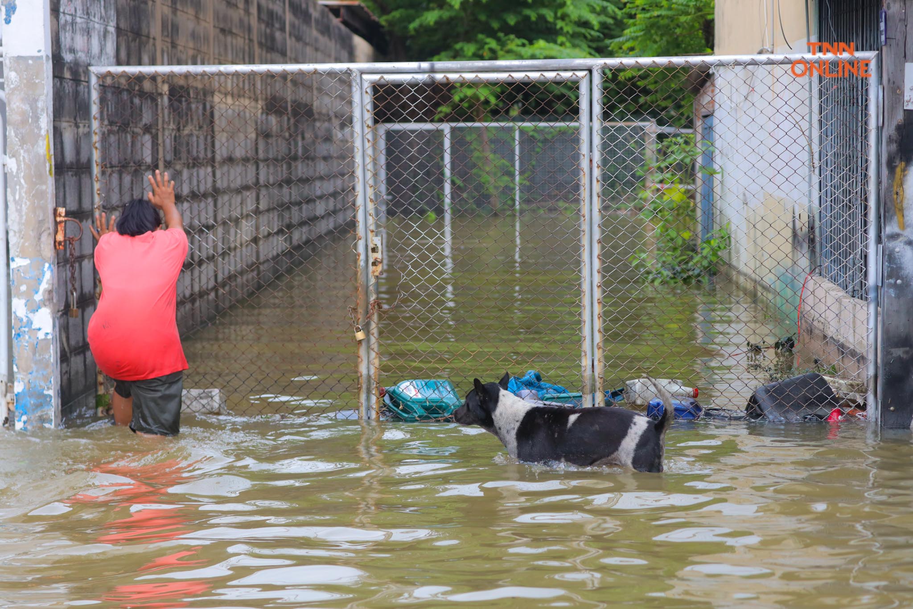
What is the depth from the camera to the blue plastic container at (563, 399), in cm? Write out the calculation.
Edges: (540, 398), (582, 398)
Actual size parallel to the image plane ≈ 27.4 cm
Size in pixels = 582 - 540 = 42 px
Focal length ≈ 1920 px
Distance = focal length * actual size / size in pixels = 1920 * 27.4 / 42 = 1252.6 cm
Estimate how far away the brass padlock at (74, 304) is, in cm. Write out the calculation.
Edges: (74, 288), (74, 317)
Actual size parallel to the image plane ≈ 18.0 cm
Size in pixels = 317 - 288 = 29 px
Distance = focal length * actual size / size in pixels = 1920 * 18.0 / 29 = 1191.7 cm
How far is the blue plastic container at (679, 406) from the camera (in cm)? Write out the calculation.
Edges: (647, 408), (703, 408)
Actual size parallel to the image plane ≈ 35.6 cm
Size in pixels = 703 - 647 = 56 px
Distance = focal length * actual size / size in pixels = 1920 * 35.6 / 56 = 1220.6 cm
